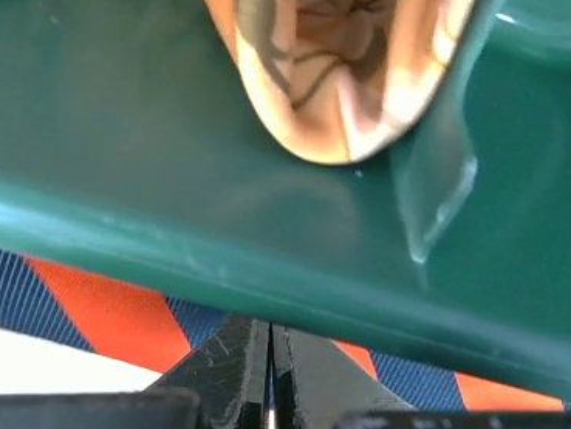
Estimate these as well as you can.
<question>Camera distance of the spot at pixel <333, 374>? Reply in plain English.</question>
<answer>The camera is 3.5 inches from the spot at pixel <333, 374>.</answer>
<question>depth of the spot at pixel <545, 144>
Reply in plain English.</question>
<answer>3.0 inches or so.</answer>
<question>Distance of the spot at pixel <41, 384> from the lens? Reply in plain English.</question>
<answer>6.4 inches or so.</answer>
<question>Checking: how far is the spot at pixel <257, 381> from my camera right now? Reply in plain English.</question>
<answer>I'd estimate 3.4 inches.</answer>
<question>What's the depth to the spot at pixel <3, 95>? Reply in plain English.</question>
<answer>Maybe 2.0 inches.</answer>
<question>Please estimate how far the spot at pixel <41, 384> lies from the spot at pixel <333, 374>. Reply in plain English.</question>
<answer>I'd say 4.2 inches.</answer>
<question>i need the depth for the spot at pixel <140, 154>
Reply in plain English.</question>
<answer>The depth is 2.0 inches.</answer>
